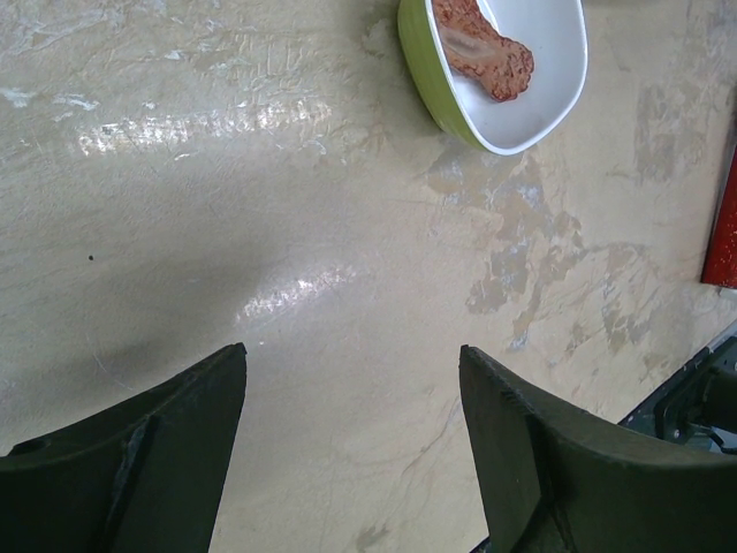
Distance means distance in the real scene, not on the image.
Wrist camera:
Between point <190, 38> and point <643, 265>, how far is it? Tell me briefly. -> approx 397 millimeters
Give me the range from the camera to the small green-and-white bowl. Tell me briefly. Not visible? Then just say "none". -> Estimated at 244 millimeters.
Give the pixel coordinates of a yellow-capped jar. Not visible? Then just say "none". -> none
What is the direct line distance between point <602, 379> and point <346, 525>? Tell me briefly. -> Approximately 263 millimeters.
